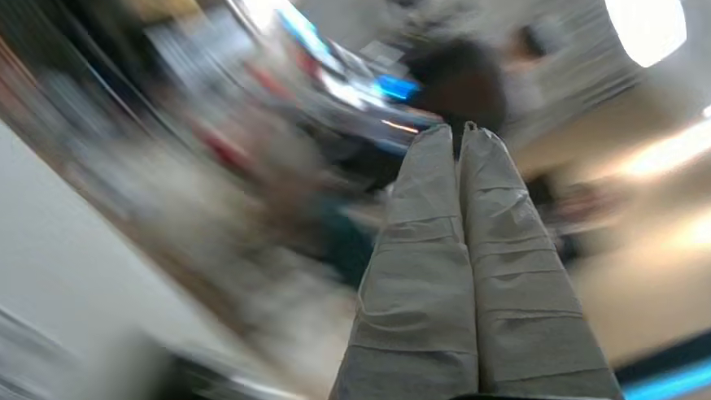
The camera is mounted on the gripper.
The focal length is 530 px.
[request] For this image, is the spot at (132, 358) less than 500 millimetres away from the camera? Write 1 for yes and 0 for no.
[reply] 0
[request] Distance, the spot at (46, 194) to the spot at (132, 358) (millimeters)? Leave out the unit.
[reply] 254
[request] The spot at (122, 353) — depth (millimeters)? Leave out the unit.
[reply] 749
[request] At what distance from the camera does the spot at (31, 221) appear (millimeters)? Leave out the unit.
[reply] 715
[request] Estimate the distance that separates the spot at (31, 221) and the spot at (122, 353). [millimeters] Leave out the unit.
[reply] 211
